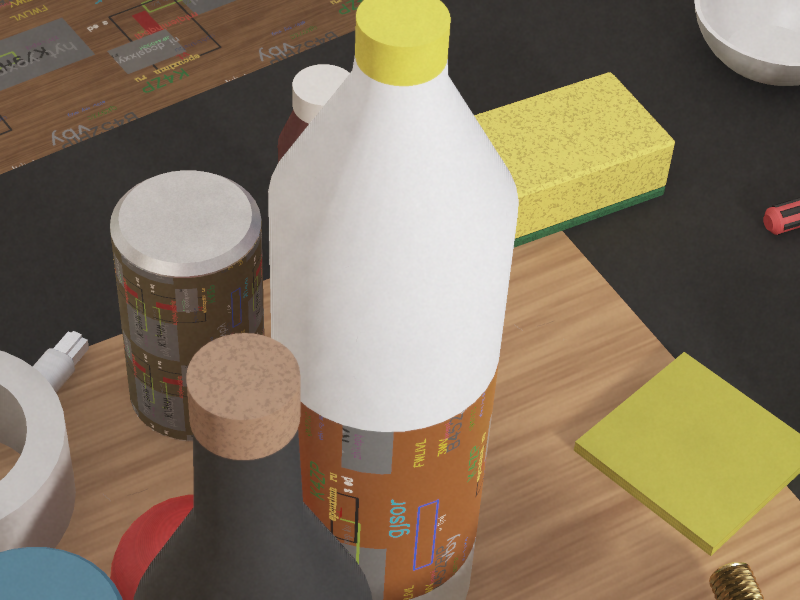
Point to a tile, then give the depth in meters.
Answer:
(695, 452), 0.810 meters

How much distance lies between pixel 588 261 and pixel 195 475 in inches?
18.34

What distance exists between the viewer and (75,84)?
2.427 m

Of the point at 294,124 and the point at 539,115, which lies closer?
the point at 294,124

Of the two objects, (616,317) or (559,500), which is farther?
(616,317)

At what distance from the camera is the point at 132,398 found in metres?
0.810

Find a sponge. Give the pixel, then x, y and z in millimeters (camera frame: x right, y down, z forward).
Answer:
(578, 154), at (95, -77, 901)

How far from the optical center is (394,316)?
576 millimetres

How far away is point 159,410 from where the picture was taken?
31.24 inches

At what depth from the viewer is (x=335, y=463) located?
0.643 meters

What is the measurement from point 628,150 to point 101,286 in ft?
0.942

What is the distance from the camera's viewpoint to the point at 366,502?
0.655m

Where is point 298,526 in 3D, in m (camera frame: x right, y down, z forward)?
(-0.029, 0.065, 0.488)

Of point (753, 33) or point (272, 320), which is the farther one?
point (753, 33)

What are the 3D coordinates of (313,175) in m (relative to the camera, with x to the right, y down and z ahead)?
(-0.029, -0.042, 0.567)

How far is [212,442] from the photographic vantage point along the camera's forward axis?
1.469ft

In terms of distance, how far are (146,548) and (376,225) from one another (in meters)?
0.209

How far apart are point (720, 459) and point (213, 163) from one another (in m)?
0.328

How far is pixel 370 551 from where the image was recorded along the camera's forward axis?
0.679 meters
